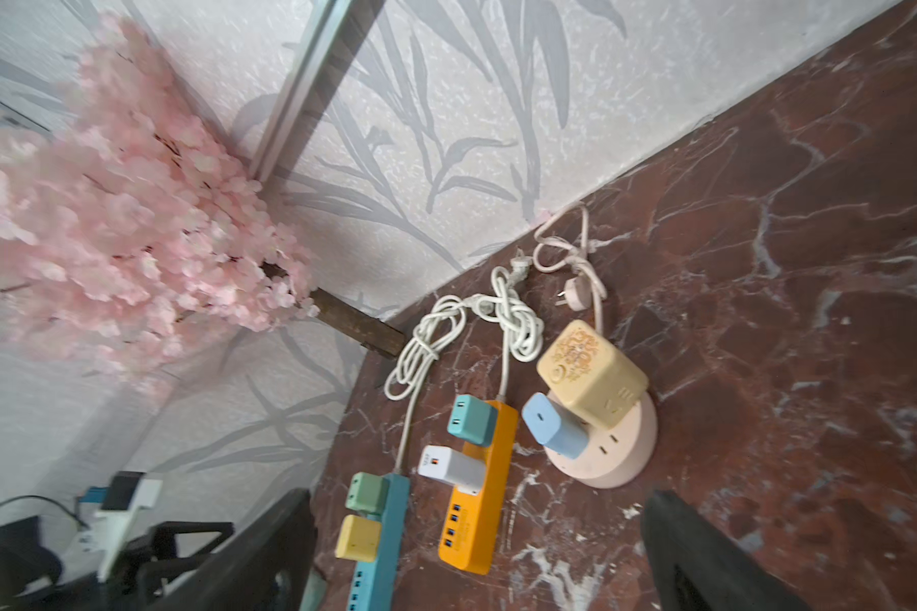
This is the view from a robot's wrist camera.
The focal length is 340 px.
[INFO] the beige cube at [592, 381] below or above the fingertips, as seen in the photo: above
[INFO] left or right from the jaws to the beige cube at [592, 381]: right
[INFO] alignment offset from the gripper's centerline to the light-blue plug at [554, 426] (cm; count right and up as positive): 6.0, -11.7
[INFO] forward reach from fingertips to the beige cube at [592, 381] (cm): 14.4
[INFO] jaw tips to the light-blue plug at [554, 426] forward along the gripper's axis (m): 0.148
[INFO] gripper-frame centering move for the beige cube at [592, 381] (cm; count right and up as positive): 8.3, -7.2
